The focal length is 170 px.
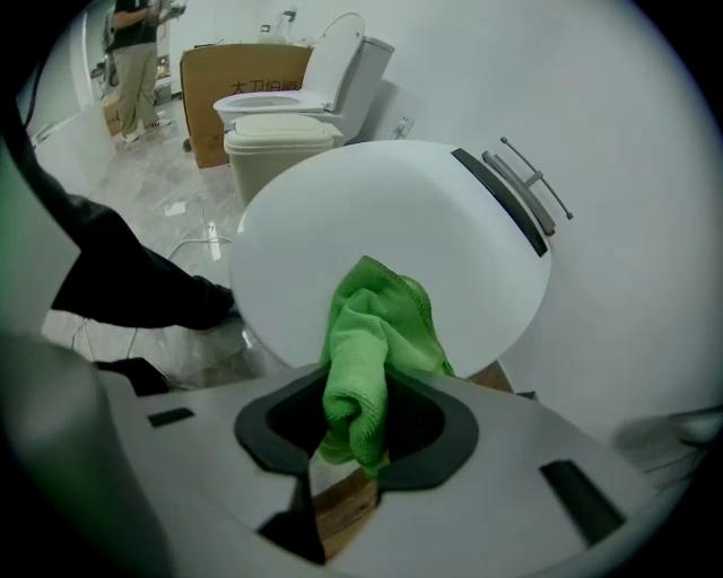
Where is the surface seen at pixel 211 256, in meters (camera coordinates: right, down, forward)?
(-0.545, -0.093, 0.511)

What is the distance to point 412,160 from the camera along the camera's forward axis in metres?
0.244

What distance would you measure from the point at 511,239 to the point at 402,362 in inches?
11.25

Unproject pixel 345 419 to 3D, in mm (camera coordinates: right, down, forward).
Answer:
(-8, 72, 75)

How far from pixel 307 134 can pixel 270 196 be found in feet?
1.065

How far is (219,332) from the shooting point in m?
0.432

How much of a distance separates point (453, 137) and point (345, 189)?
57.4 centimetres

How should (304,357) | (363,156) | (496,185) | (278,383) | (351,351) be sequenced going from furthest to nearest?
(496,185), (363,156), (304,357), (351,351), (278,383)

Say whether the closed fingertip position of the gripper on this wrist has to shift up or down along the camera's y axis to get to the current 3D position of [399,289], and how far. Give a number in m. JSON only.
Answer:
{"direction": "up", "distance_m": 0.048}

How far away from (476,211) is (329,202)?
0.224 meters

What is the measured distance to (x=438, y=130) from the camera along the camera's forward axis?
18.07 inches

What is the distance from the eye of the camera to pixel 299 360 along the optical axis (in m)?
0.116

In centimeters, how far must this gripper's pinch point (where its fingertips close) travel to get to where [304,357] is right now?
3.6

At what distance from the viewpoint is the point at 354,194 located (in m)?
0.184

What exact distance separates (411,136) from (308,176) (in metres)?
0.652

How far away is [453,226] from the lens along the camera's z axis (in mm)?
200

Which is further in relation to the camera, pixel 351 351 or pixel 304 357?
pixel 304 357

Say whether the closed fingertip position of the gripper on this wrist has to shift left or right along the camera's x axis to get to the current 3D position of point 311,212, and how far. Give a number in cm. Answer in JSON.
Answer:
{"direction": "left", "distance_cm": 4.3}

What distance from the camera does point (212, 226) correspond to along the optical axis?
555 mm

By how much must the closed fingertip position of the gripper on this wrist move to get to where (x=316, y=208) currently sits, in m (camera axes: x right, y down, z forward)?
(-0.038, -0.130, 0.061)

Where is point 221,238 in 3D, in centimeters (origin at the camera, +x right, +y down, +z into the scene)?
(-53.7, -16.9, 55.1)

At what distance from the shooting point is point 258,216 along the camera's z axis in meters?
0.150

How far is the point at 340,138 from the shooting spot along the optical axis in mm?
408

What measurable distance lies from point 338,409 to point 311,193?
19.4cm

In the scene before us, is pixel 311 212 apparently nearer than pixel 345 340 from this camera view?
No

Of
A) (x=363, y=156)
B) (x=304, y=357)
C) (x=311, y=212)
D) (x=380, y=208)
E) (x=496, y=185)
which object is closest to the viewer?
(x=304, y=357)

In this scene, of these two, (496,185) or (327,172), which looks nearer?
(327,172)
